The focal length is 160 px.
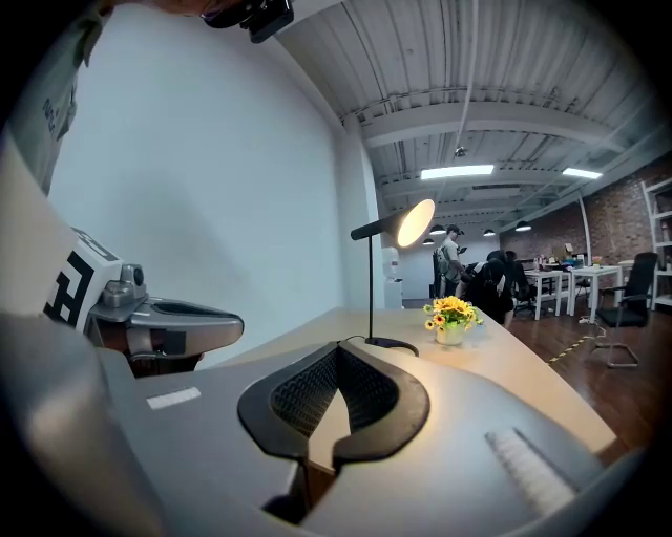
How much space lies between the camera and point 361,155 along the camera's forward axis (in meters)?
1.465

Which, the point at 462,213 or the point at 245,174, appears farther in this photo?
the point at 462,213

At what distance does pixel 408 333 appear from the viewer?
62.6cm

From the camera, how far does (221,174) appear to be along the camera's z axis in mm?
473

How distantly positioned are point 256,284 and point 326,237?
2.213ft

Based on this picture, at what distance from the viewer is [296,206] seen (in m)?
0.882

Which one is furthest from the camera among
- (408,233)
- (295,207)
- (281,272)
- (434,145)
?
(434,145)

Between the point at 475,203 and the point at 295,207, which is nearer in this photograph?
the point at 295,207

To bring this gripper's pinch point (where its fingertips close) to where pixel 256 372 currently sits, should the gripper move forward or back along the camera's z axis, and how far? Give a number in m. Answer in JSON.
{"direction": "back", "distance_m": 0.051}

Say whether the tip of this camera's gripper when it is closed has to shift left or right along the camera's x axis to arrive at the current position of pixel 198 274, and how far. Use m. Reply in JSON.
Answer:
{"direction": "left", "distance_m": 0.441}

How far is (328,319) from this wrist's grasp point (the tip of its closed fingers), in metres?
0.861

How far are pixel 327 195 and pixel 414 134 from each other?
1.453m

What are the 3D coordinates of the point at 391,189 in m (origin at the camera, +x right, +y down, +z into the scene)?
(1.265, -1.824, 3.478)

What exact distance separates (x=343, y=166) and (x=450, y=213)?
168.80 inches

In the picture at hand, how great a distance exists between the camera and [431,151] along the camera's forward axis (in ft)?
7.063

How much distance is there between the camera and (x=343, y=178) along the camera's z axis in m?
1.506

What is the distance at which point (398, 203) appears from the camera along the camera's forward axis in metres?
4.391

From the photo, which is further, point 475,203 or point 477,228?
point 477,228

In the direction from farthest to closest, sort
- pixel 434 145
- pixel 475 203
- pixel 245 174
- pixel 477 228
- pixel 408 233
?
pixel 477 228 → pixel 475 203 → pixel 434 145 → pixel 245 174 → pixel 408 233

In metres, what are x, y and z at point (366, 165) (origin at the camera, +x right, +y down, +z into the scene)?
(0.328, -1.151, 1.625)

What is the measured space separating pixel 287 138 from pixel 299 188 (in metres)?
0.335

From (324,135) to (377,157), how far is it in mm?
1592

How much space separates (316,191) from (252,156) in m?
0.550

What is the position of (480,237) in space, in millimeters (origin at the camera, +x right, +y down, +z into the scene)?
(4617, -898, 4081)

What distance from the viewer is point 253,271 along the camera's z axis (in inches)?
23.88

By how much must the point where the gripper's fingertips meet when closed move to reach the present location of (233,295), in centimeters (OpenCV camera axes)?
(-37.9, 5.8, 40.9)

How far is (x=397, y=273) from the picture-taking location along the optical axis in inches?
81.83
